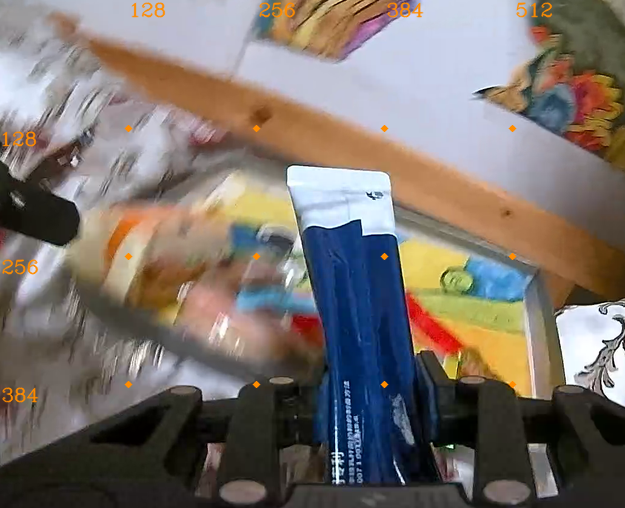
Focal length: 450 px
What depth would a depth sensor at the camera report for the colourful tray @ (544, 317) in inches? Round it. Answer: 14
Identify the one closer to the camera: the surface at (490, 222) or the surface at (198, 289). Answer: surface at (198, 289)
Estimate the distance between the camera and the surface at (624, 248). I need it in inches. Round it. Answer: 18
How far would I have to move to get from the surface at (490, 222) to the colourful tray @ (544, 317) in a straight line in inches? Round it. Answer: 5
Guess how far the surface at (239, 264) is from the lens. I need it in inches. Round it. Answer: 13
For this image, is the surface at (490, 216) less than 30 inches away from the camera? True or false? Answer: True.
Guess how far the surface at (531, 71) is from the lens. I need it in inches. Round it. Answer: 18
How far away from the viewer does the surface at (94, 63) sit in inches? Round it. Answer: 16
